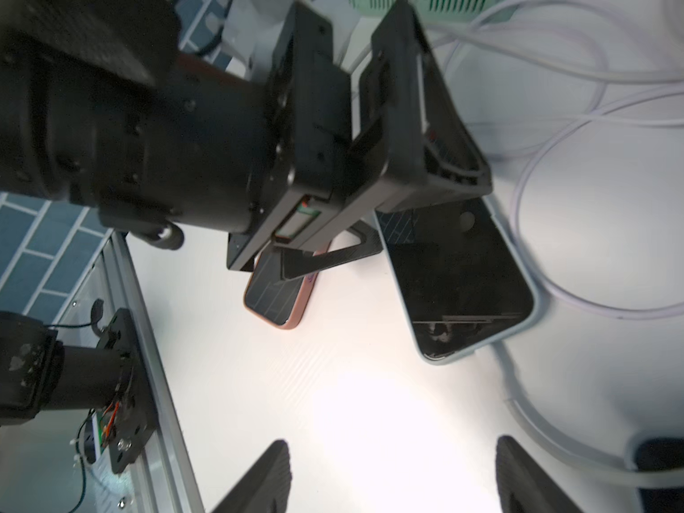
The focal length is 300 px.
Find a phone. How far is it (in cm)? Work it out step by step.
Location: (462, 278)
Opposite edges: (399, 291), (516, 253)
Apparent size = √((516 − 399)² + (291 − 253)²) = 123 px
Real size ≈ 7.1 cm
Depth = focal length × real size ÷ apparent size = 300 × 7.1 ÷ 123 = 17.3 cm
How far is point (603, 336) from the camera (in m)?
0.140
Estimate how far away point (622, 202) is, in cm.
15.1
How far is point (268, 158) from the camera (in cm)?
10.8
